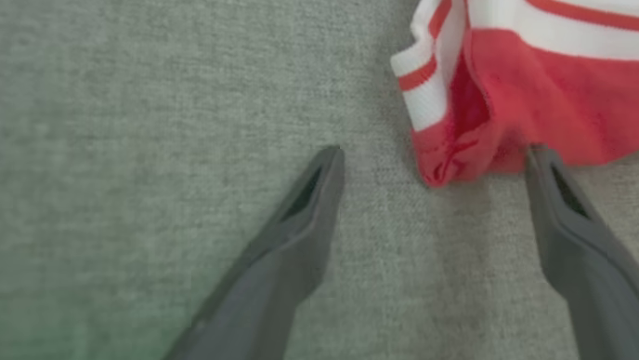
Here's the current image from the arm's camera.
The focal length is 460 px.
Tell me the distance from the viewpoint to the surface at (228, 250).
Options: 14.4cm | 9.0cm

9.0cm

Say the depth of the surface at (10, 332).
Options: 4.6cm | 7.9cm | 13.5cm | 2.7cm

7.9cm

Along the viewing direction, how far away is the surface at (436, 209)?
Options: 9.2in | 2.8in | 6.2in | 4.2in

4.2in

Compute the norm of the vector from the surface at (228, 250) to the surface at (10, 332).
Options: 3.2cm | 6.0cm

3.2cm

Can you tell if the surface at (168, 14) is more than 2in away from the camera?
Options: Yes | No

Yes

